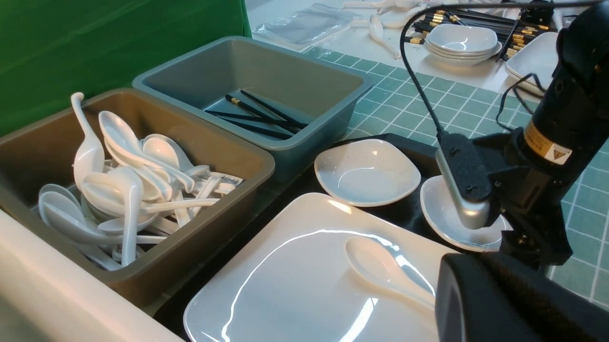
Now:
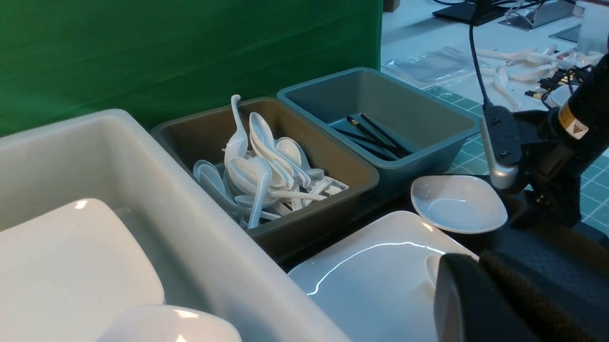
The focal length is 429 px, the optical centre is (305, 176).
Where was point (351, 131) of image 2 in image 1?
[233, 111]
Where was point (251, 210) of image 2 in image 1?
[123, 238]
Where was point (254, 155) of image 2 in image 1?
[115, 164]
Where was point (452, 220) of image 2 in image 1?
[366, 192]
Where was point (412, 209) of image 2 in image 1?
[320, 189]
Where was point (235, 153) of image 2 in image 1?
[88, 167]
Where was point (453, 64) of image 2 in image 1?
[326, 21]
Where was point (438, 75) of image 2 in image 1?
[313, 35]
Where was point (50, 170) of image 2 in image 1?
out of view
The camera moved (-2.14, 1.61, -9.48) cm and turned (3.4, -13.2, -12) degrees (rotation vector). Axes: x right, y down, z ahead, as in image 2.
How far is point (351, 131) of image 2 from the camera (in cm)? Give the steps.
Match in image 1: (233, 111)
Lens distortion: small
With the camera's turn undone = (233, 111) rotated by (-3.4, 13.2, 12) degrees = (344, 134)
Disparity in x = 344 - 351 = -7 px, too small to triangulate
Depth by eye ≈ 82.5 cm
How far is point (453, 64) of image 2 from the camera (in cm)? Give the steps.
Match in image 1: (326, 21)
Lens distortion: small
With the camera's turn undone = (326, 21) rotated by (-3.4, 13.2, 12) degrees = (457, 61)
Disparity in x = 457 - 453 = 4 px, too small to triangulate
Depth by eye ≈ 114.1 cm
